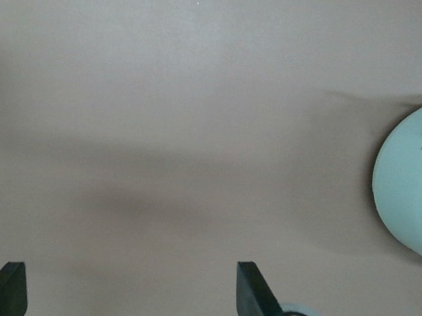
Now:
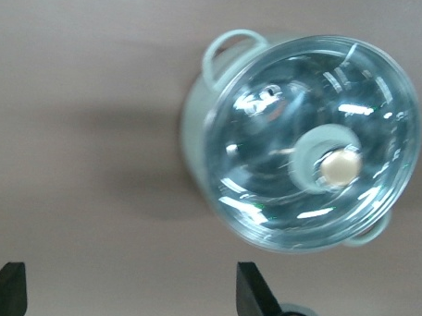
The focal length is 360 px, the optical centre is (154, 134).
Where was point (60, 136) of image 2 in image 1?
[261, 167]
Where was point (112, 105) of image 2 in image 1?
[310, 145]
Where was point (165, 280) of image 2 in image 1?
[329, 311]
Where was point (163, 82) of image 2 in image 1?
[357, 129]
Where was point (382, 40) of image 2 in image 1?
out of view
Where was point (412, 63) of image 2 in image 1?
out of view
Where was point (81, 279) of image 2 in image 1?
hidden
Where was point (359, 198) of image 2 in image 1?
out of view
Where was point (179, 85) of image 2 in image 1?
[370, 133]
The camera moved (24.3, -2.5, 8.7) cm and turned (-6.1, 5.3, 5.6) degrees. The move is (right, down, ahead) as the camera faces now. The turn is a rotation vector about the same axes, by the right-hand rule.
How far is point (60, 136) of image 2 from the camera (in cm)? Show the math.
Same point in image 1: (261, 167)
Lens distortion: small
Corrected for the turn = (261, 167) rotated by (6.1, -5.3, -5.6) degrees = (226, 120)
Disparity in x = 226 − 60 = 166 px
Pixels from centre = 226 − 154 = 72 px
Depth = (focal length × move right − pixels from centre × move ahead) ÷ disparity = (360 × 24.3 − 72 × 8.7) ÷ 166 = (8748 − 626.4) ÷ 166 = 8121.6 ÷ 166 = 48.9 cm
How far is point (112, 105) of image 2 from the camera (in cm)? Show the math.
Same point in image 1: (310, 145)
Lens distortion: small
Corrected for the turn = (310, 145) rotated by (6.1, -5.3, -5.6) degrees = (271, 94)
Disparity in x = 271 − 112 = 159 px
Pixels from centre = 271 − 154 = 117 px
Depth = (focal length × move right − pixels from centre × move ahead) ÷ disparity = (360 × 24.3 − 117 × 8.7) ÷ 159 = (8748 − 1017.9) ÷ 159 = 7730.1 ÷ 159 = 48.6 cm
